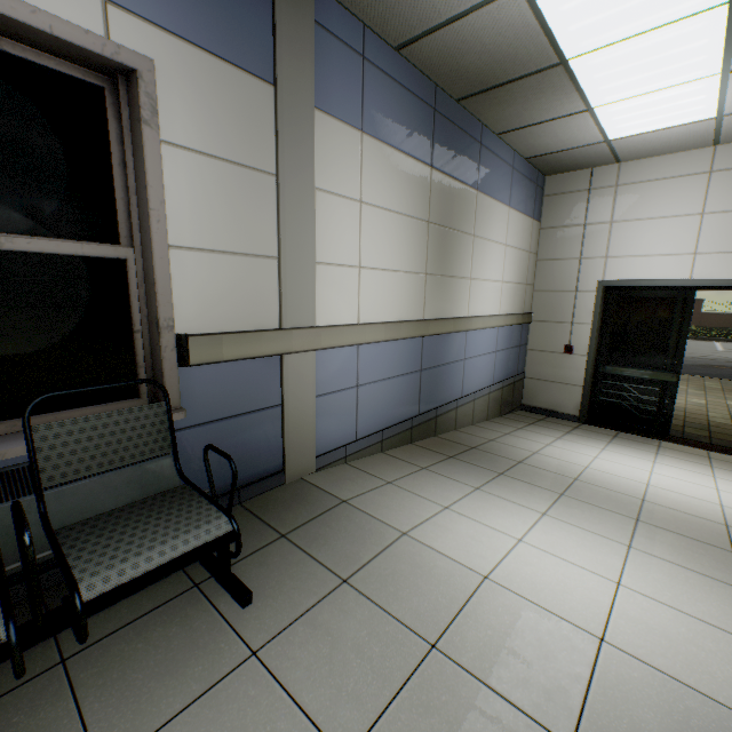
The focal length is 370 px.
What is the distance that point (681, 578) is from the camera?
2.00 m

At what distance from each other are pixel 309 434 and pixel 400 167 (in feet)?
7.88

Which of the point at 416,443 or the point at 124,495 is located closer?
the point at 124,495

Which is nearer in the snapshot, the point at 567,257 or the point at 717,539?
the point at 717,539

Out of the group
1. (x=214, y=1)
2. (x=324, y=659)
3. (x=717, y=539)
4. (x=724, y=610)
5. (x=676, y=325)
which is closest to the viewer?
(x=324, y=659)

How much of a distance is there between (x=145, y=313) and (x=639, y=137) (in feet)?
18.4

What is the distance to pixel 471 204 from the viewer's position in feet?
13.9

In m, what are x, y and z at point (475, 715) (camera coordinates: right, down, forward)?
(0.37, 1.18, 1.23)

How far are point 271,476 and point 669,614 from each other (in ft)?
7.54

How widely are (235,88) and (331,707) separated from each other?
2889mm

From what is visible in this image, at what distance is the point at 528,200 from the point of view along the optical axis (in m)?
5.51

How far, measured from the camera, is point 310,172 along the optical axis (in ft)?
8.07

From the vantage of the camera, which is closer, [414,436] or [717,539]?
[717,539]

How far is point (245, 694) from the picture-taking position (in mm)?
1279

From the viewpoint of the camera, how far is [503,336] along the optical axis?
5.54 metres

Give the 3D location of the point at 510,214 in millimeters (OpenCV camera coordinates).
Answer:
(2009, -2104, 5082)

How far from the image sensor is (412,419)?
3.89 metres

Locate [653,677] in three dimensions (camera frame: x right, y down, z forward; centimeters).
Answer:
(108, 117, 137)

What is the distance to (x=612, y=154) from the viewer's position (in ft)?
16.2

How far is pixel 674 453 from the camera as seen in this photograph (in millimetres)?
4645

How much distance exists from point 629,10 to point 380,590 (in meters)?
3.92

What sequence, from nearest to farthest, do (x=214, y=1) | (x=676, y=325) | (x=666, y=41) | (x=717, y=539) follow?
1. (x=214, y=1)
2. (x=717, y=539)
3. (x=666, y=41)
4. (x=676, y=325)

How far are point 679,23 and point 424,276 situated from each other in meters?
2.47
